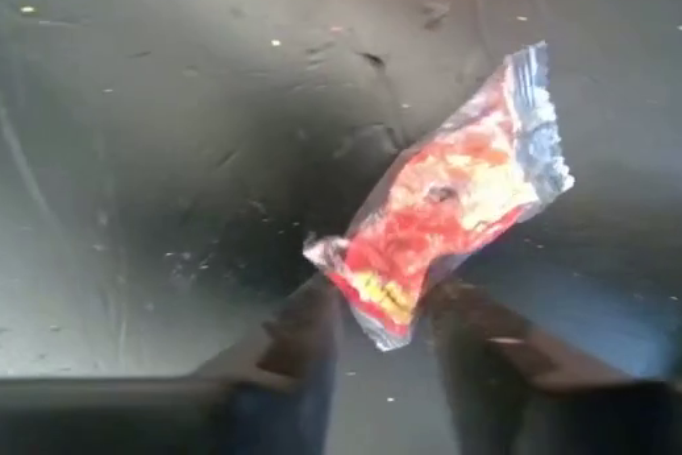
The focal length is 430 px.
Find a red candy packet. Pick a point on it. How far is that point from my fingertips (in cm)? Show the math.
Where the fingertips would meet: at (385, 287), depth ≈ 10.9 cm
Red candy packet: at (481, 176), depth ≈ 8.9 cm
Ahead = object depth − fingertip depth = 8.9 − 10.9 = -2.0 cm
Right of the fingertips ≈ 1.8 cm
Down from the fingertips ≈ -2.6 cm
Distance = √(ahead² + right² + down²) = √((-2.0)² + 1.8² + (-2.6)²) = 3.7 cm
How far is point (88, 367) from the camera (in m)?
0.10
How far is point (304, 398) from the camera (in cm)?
6.9
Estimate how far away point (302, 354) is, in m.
0.07
